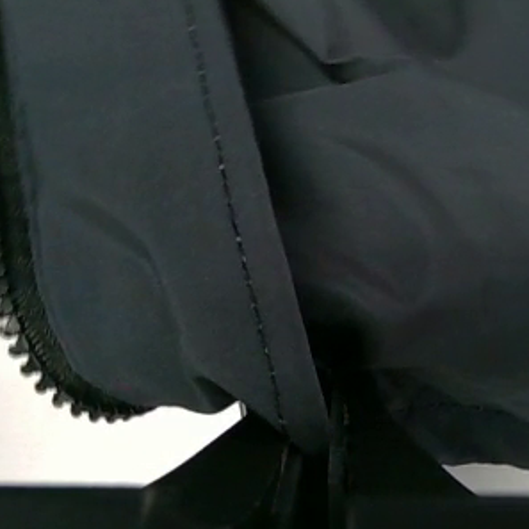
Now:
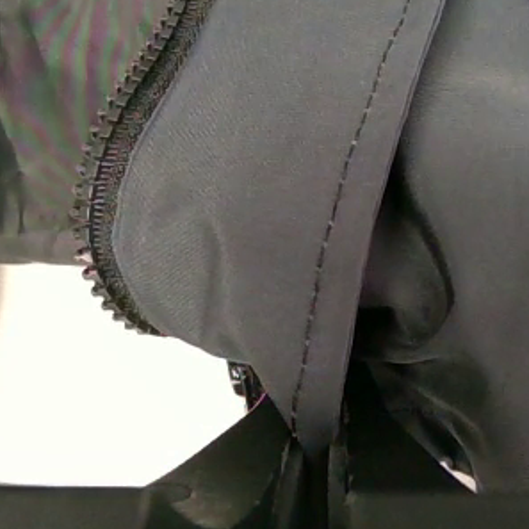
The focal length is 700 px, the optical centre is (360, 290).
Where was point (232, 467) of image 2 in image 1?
on the gripper
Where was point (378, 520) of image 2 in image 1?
on the gripper
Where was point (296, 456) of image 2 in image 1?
on the gripper
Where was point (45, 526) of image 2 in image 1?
on the gripper
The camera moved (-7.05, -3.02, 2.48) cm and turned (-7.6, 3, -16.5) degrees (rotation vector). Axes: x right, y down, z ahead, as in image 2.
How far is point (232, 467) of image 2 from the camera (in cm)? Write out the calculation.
Same point in image 1: it moves with the camera, so can't triangulate
Depth by eye ≈ 8.5 cm
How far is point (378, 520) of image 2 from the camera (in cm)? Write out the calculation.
Same point in image 1: it moves with the camera, so can't triangulate
Depth by eye ≈ 3.4 cm
